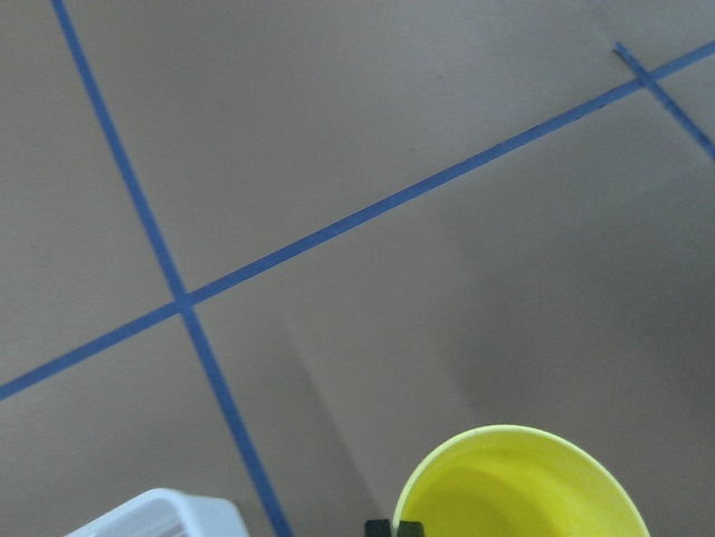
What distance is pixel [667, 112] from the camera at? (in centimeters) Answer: Close to 40.1 cm.
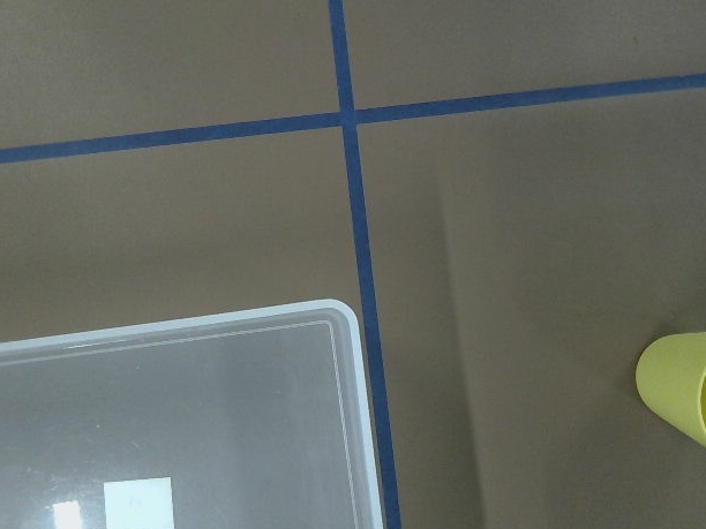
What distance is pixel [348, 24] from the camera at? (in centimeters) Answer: Close to 36.6 cm.
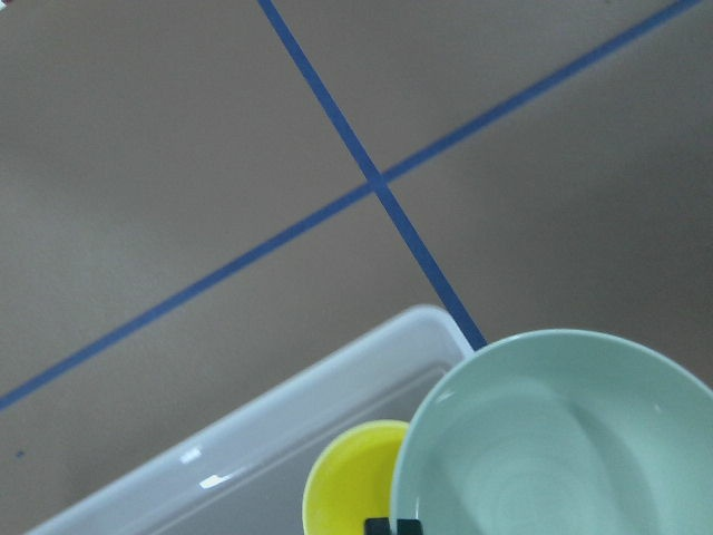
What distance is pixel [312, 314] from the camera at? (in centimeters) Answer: Close to 37.0 cm.
